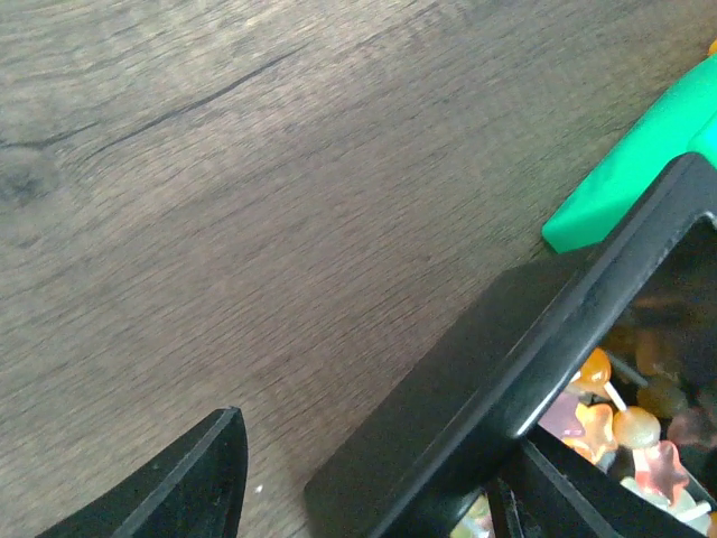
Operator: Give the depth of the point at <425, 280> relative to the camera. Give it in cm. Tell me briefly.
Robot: Somewhere near 15.3 centimeters.
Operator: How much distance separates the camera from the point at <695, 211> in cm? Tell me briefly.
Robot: 8.4 centimeters from the camera.
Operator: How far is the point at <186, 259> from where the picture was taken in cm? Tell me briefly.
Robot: Approximately 13.9 centimeters.
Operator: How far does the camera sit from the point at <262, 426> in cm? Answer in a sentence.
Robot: The point at <262, 426> sits about 13.7 centimeters away.
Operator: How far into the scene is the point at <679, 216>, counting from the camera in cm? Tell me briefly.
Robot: 8.4 centimeters, roughly.
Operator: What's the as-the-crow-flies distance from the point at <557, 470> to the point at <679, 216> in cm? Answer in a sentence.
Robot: I get 5.5 centimeters.
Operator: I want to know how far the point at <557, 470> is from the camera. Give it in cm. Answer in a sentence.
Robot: It's about 6.4 centimeters away.
